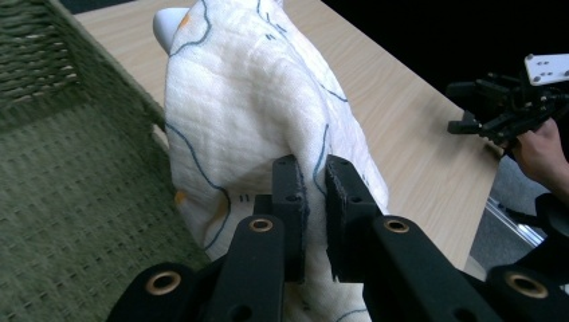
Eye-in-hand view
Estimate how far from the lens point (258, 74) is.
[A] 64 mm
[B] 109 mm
[B]
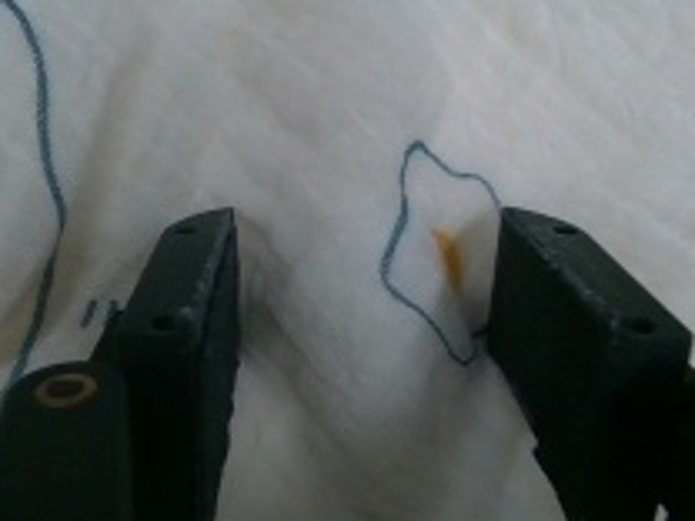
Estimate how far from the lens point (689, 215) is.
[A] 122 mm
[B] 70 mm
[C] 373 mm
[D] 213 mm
[A]
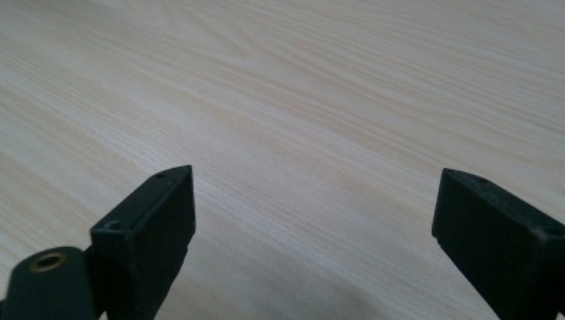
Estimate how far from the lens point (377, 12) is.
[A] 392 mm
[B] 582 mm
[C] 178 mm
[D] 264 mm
[D]
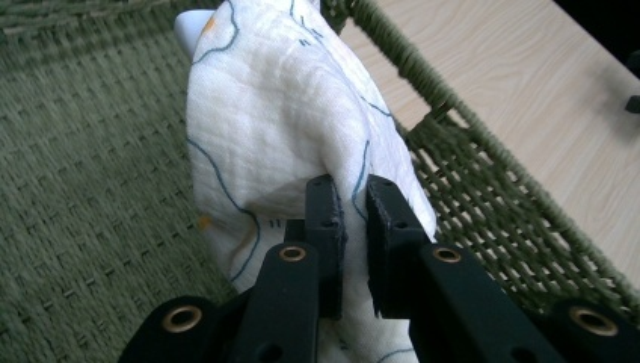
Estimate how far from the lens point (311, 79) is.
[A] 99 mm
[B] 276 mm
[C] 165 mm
[A]
